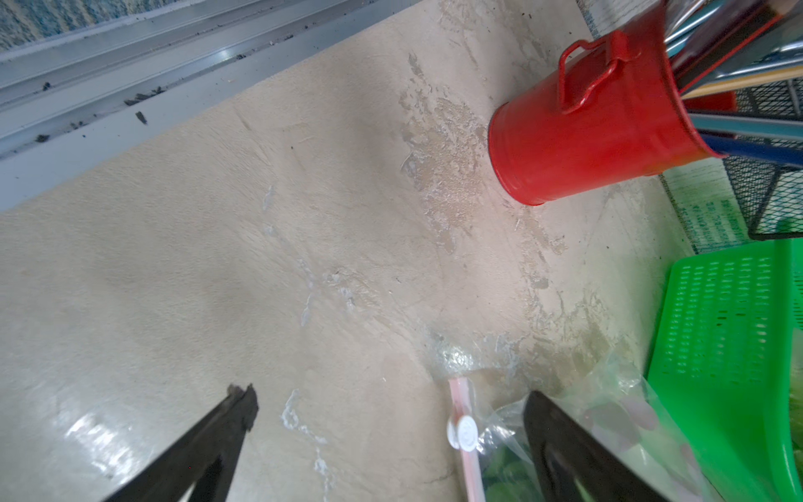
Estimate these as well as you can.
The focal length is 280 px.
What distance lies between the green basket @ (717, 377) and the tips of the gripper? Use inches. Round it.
13 in
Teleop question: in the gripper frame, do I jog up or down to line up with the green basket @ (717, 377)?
down
